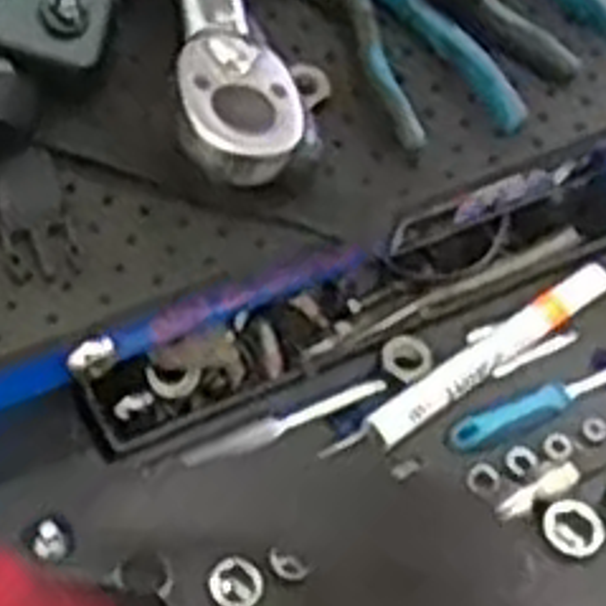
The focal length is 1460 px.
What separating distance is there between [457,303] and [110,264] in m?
0.18

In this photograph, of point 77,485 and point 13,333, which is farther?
point 77,485

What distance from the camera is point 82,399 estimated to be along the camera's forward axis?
1.968 feet

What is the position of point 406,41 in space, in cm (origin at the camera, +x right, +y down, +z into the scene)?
(4.5, -11.4, 64.9)

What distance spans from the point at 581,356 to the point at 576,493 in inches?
3.06

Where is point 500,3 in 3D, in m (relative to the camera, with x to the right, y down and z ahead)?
(0.086, -0.131, 0.652)

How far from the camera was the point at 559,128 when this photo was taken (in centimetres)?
63.1

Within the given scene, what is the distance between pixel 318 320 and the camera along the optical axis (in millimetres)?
663

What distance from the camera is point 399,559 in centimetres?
31.8

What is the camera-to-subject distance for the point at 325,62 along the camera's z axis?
63.3cm

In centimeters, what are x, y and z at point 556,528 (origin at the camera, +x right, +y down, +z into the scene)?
(10.2, 9.2, 60.2)

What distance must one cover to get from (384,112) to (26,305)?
6.84 inches

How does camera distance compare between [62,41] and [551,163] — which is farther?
[551,163]

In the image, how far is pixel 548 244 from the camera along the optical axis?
69.1 centimetres

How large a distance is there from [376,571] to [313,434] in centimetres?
32.4

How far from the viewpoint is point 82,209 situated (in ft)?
1.87

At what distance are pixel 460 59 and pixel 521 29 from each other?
0.105ft

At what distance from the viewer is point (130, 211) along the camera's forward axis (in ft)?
1.89

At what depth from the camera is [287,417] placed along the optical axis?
0.63 metres

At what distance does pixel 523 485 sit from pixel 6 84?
0.869ft
